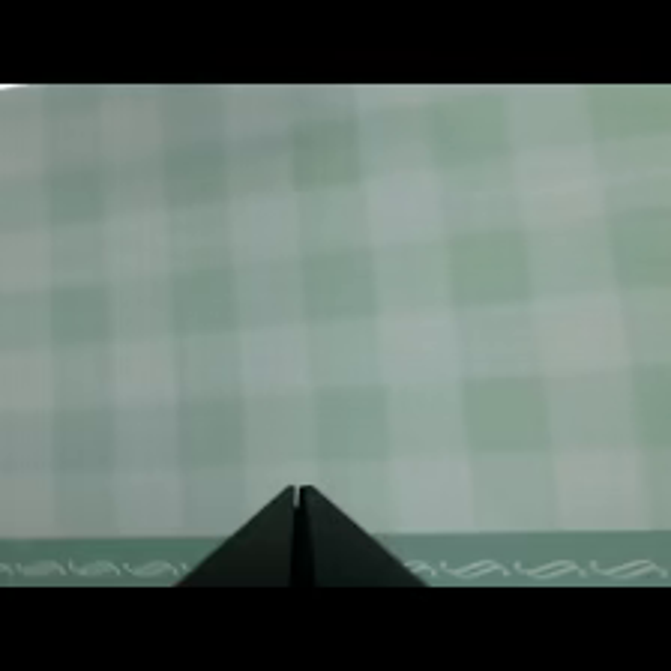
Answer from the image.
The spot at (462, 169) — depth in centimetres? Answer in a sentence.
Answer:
It's about 38.1 centimetres away.
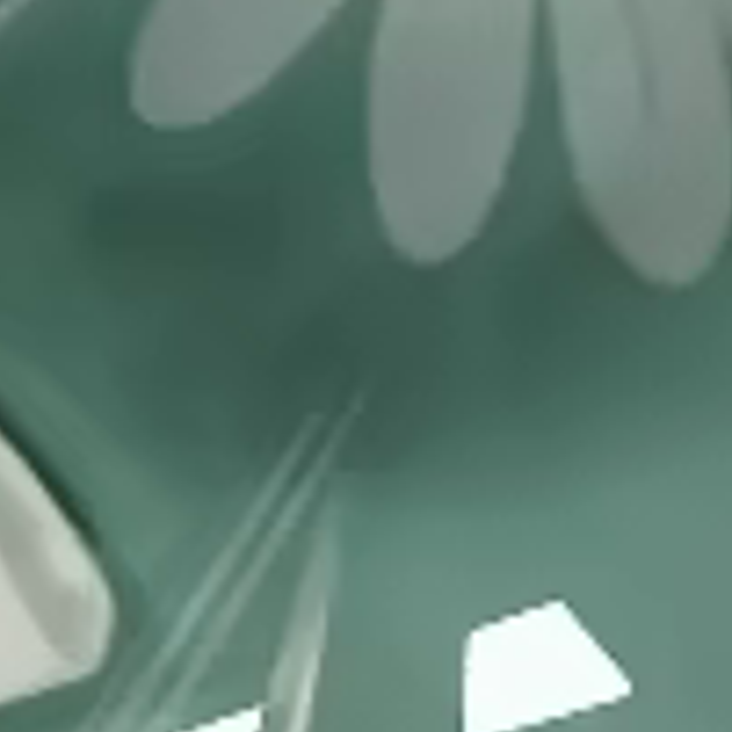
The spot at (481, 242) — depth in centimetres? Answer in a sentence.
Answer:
It's about 17.8 centimetres away.
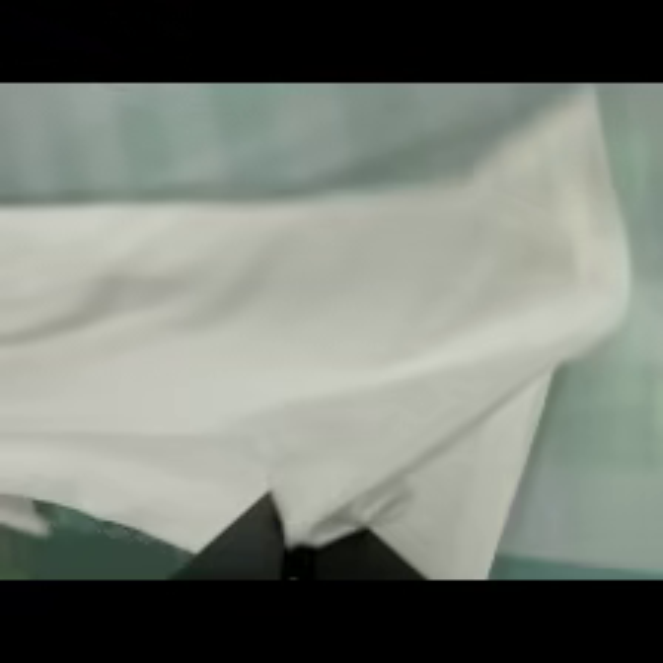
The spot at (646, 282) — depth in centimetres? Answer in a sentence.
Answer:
It's about 26.4 centimetres away.
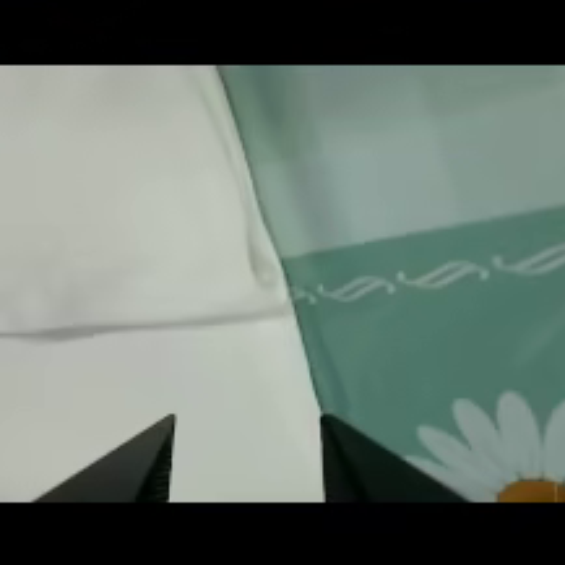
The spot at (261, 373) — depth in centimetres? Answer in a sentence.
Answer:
It's about 30.3 centimetres away.
